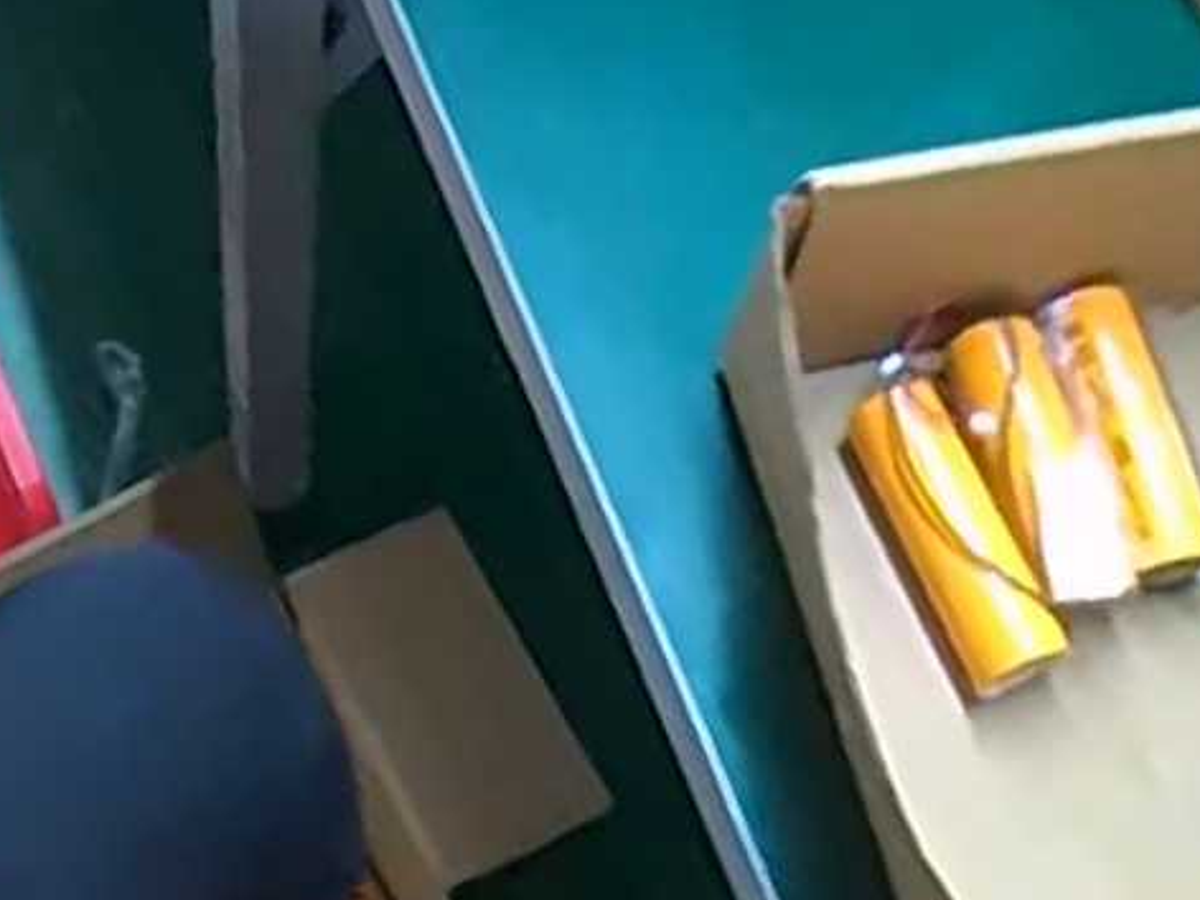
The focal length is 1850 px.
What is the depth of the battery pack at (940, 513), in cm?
41.8
